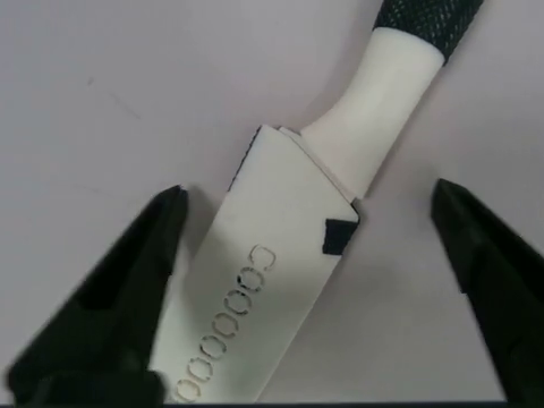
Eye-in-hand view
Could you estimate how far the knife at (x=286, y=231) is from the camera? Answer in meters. I'd estimate 0.119 meters.
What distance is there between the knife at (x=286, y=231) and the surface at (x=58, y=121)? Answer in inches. Straight line: 3.5 inches.
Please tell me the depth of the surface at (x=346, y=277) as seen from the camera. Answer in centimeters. The surface at (x=346, y=277) sits about 13.5 centimeters away.
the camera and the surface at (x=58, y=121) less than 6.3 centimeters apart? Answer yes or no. no
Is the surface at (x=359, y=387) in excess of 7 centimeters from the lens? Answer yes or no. yes
